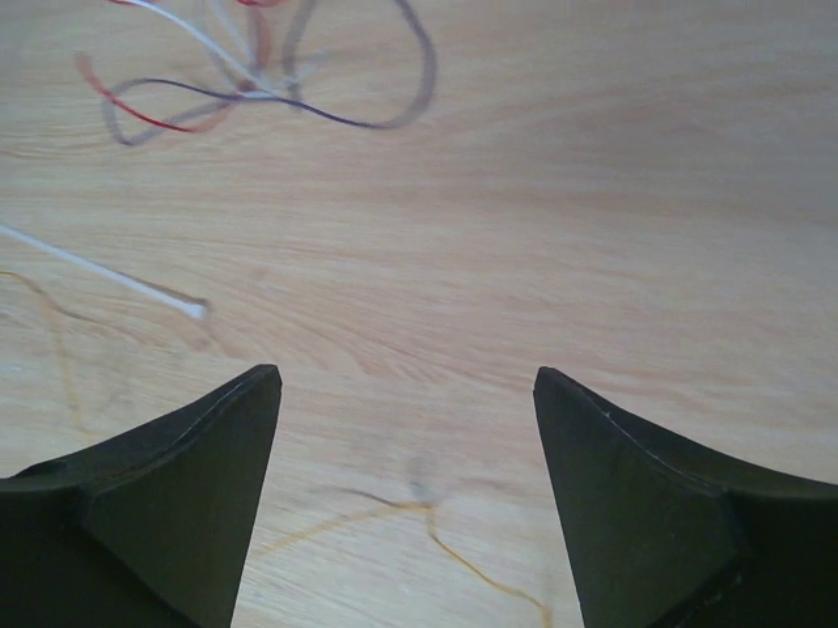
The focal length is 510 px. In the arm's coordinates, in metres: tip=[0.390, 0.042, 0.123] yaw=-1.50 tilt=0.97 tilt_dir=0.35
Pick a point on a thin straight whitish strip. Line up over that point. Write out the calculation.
Thin straight whitish strip: pixel (105, 275)
Spot straight below the gripper: (478, 352)
Gap right in the image ≈ -0.252 m
Gap up in the image ≈ 0.049 m
Image right, in the arm's axes = (cos(yaw), sin(yaw)) = (cos(-1.50), sin(-1.50)) = (0.071, -0.997)
Image up, in the arm's axes = (-sin(yaw), cos(yaw)) = (0.997, 0.071)
Move = gap right × image right + gap up × image up = -0.252 × (0.071, -0.997) + 0.049 × (0.997, 0.071) = (0.031, 0.255) m
New position = tip + move = (0.390, 0.042) + (0.031, 0.255) = (0.421, 0.297) m
Length of the move = √(0.031² + 0.255²) = 0.257 m
Lined up to begin with (within 0.02 m)? 0.257 ≥ 0.02, so no
